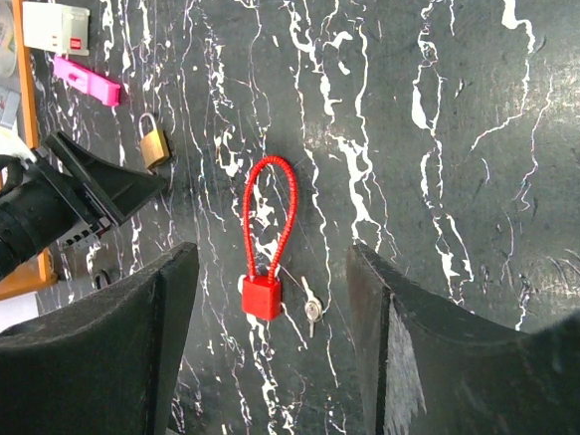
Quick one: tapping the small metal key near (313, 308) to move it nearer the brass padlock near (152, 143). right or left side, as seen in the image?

Right.

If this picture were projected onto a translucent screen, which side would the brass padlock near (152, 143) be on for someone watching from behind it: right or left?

Right.

